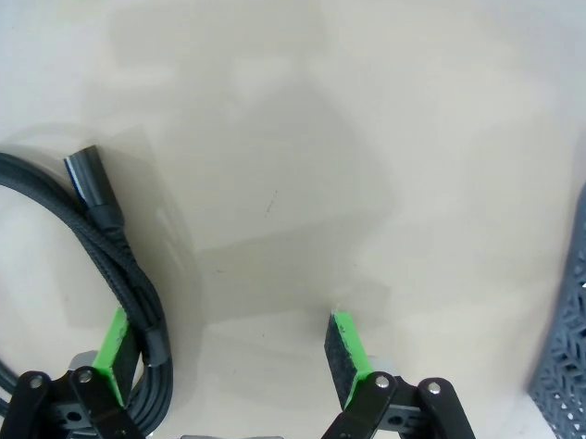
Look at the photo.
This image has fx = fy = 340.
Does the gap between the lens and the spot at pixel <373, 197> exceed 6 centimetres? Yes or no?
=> Yes
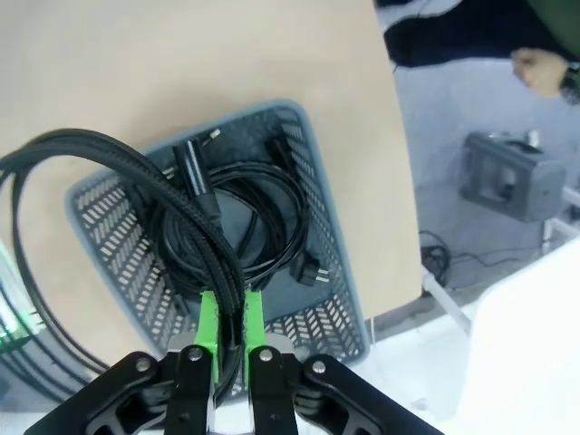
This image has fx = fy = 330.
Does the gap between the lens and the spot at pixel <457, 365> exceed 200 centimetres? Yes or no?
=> No
